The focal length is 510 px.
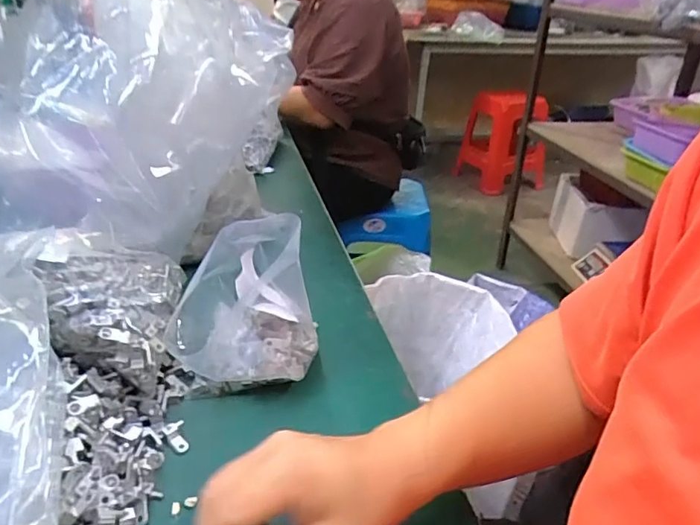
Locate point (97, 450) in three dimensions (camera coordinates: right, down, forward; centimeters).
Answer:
(-17.4, 12.9, 35.2)

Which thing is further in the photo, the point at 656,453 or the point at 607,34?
the point at 607,34

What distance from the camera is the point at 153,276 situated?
46.2cm

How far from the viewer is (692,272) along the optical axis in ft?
0.71

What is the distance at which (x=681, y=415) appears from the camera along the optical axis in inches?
7.80

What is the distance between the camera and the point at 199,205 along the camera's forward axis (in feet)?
1.70

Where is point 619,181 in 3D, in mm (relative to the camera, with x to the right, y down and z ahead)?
(760, -230, 1452)

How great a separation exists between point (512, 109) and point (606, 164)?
65.7 cm

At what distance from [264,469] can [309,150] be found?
40.84 inches

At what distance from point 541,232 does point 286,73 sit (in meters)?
1.25

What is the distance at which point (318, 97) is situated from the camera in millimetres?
1002

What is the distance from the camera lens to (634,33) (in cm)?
162.9

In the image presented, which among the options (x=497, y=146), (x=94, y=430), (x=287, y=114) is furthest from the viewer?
(x=497, y=146)

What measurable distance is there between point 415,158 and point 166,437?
3.174 ft

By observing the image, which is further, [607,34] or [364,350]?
[607,34]

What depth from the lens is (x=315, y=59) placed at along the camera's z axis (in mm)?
931

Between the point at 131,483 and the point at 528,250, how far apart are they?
1.67m

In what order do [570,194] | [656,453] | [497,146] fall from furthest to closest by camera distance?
1. [497,146]
2. [570,194]
3. [656,453]

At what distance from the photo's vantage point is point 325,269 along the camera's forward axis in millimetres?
608

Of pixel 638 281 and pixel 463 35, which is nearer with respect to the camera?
pixel 638 281

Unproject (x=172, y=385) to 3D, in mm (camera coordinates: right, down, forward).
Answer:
(-148, 103, 428)

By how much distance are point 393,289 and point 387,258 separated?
11.9 cm

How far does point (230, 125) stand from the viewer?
48.9 cm
